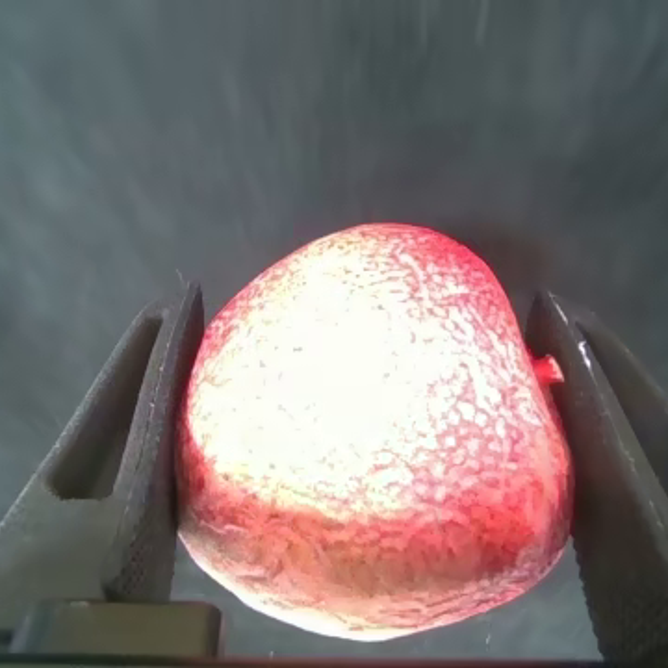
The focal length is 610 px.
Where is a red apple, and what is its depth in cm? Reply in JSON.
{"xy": [373, 466], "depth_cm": 7.9}
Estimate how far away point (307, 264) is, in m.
0.10
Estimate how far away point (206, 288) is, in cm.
16.9
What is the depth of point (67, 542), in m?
0.07
